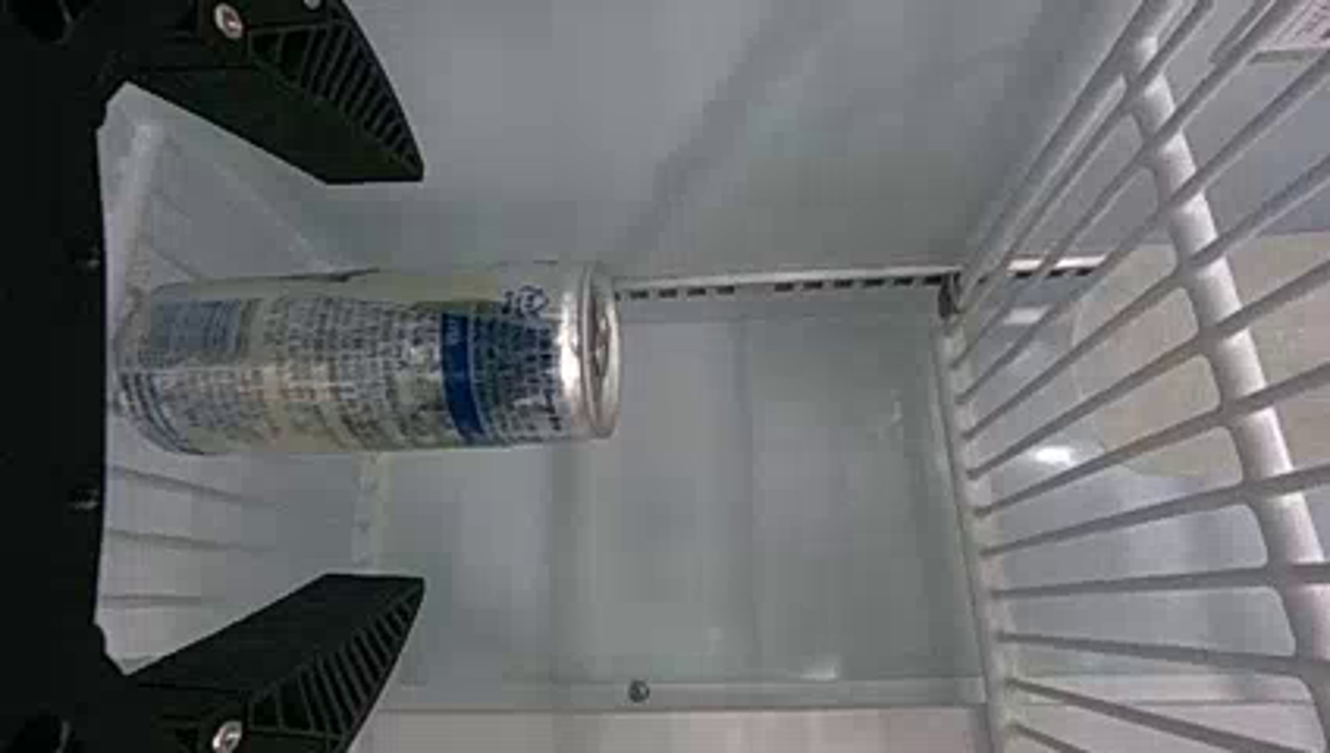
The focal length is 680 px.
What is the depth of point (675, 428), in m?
0.349
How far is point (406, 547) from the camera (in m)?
0.338
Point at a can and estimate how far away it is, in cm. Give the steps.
Location: (362, 362)
Endpoints: (362, 273), (372, 451)
Size in pixels = √((372 - 362)² + (451 - 273)²) = 178 px
True size ≈ 5.0 cm
Depth = focal length · true size / size in pixels = 680 · 5.0 / 178 = 19.1 cm
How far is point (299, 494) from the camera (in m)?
0.286
